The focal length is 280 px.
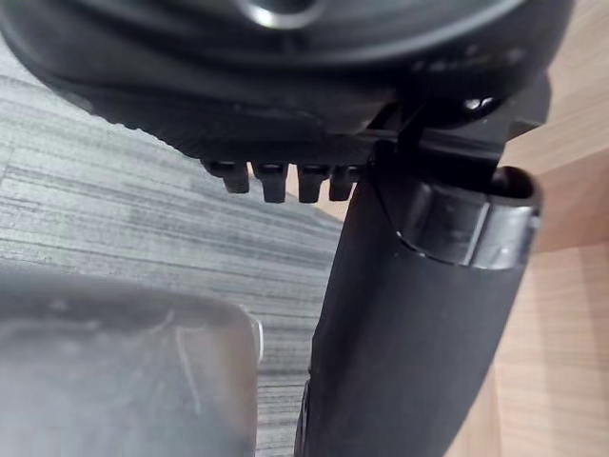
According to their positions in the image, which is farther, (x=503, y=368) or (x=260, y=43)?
(x=503, y=368)

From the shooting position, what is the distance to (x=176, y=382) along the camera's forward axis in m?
0.115

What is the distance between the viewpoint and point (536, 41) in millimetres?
38

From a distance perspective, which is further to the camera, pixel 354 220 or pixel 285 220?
pixel 285 220

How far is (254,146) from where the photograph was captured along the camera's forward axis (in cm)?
7.7

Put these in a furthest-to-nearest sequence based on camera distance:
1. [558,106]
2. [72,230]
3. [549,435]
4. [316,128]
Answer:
[549,435] > [72,230] > [558,106] > [316,128]

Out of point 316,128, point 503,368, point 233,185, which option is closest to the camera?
point 316,128

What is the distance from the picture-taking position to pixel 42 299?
12.0 centimetres

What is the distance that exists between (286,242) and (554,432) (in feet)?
2.150

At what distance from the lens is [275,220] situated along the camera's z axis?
56.6 cm

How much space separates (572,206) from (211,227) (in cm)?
56.2

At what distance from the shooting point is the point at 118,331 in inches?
4.48

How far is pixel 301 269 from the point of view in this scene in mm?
570

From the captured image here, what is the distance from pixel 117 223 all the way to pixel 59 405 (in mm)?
416

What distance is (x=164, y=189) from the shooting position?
47.9 centimetres

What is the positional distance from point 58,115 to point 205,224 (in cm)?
26.2

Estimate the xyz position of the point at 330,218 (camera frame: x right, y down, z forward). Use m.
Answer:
(0.033, -0.054, 0.631)

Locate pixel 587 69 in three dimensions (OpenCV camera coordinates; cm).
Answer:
(23.1, -14.6, 23.7)

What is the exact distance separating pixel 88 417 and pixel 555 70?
38.3cm

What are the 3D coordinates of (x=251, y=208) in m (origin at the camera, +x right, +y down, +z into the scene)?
(-0.123, -0.065, 0.547)

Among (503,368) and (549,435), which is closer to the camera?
(549,435)

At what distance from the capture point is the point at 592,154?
0.307 meters

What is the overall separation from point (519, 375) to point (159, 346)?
77.1cm
